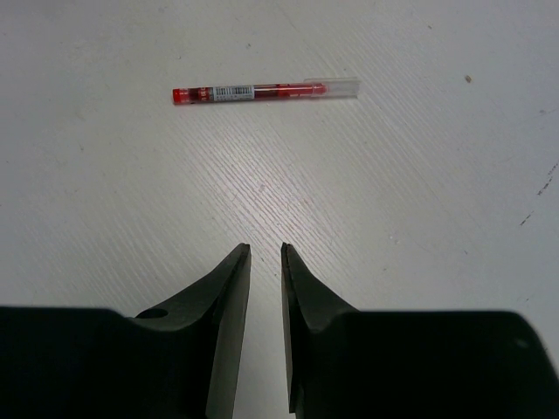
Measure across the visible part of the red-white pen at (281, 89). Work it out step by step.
Physical size ≈ 14.0 cm
Opposite edges: (173, 95), (358, 86)
Size in the image = √((358 - 173)² + (95 - 86)²) = 185 px
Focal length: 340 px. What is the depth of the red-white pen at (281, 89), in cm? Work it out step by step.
Distance from the camera = focal length × physical size / size in the image = 340 × 14.0 / 185 = 25.7 cm
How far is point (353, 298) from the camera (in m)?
0.24
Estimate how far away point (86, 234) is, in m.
0.23
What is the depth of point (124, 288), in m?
0.22
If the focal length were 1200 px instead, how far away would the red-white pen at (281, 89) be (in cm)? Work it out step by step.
Distance from the camera = focal length × physical size / size in the image = 1200 × 14.0 / 185 = 90.8 cm
